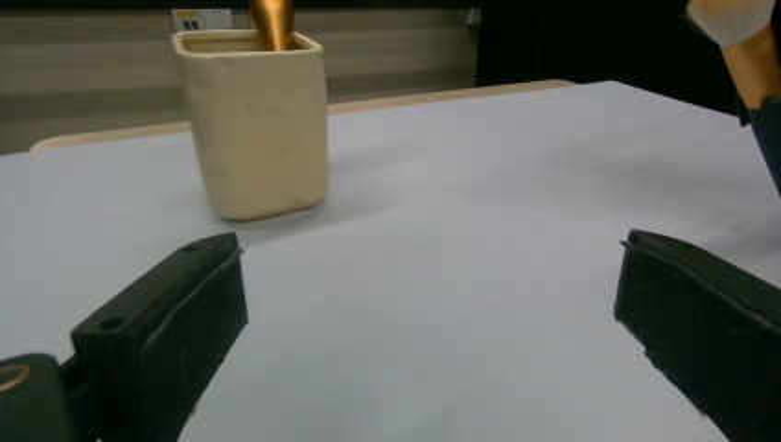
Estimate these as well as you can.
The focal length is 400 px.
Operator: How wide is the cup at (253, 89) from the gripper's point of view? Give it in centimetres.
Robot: 7.9 centimetres
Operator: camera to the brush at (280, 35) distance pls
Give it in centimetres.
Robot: 26.7 centimetres
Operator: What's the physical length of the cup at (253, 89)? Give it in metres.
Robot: 0.132 metres
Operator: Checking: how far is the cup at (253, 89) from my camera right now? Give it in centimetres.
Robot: 22.5 centimetres
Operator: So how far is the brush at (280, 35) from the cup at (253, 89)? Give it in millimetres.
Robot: 66 millimetres
